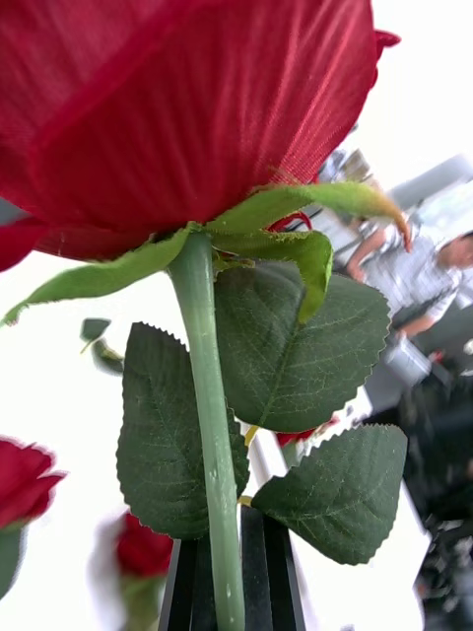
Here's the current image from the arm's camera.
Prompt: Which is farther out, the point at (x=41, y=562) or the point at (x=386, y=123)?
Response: the point at (x=386, y=123)

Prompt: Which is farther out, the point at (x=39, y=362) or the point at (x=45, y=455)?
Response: the point at (x=39, y=362)

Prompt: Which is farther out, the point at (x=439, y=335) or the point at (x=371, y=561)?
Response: the point at (x=439, y=335)

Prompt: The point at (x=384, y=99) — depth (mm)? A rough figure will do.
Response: about 2487 millimetres

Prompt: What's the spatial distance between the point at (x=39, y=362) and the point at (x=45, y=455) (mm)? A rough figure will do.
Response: about 127 millimetres

